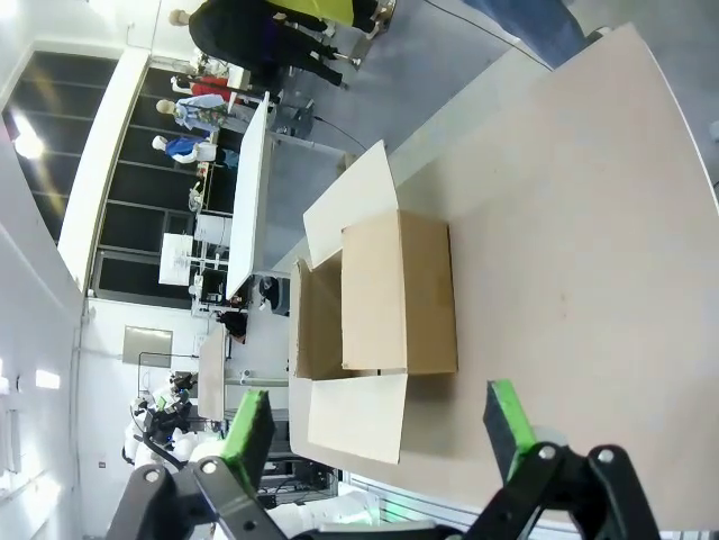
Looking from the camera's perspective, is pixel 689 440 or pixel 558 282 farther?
pixel 558 282

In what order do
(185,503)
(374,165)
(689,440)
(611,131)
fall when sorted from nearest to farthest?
1. (185,503)
2. (689,440)
3. (611,131)
4. (374,165)

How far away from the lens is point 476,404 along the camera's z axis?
618mm

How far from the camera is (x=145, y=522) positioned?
0.081m

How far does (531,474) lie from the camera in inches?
3.45

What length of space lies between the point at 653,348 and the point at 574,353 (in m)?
0.115

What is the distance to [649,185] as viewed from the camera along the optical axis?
0.363 metres

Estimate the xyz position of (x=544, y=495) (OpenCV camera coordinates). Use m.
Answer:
(0.046, 0.052, 0.083)

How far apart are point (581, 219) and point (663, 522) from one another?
1.238 ft

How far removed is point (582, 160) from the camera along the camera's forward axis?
18.21 inches

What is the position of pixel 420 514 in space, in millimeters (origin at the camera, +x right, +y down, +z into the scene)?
(133, 459, 718)

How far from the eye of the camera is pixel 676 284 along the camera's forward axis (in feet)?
1.073

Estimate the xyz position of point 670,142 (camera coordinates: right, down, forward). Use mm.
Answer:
(345, -153, 332)

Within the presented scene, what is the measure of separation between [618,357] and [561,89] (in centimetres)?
37.8

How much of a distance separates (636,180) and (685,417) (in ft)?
0.871

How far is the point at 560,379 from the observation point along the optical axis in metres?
0.468

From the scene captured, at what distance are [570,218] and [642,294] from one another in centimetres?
15.1

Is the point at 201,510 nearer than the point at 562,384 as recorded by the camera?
Yes

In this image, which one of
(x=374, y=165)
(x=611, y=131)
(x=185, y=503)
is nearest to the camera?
(x=185, y=503)

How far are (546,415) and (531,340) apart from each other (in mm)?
107

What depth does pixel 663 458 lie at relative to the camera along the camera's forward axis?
0.307 m

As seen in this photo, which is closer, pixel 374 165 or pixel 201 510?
pixel 201 510

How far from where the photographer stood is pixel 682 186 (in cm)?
32.1
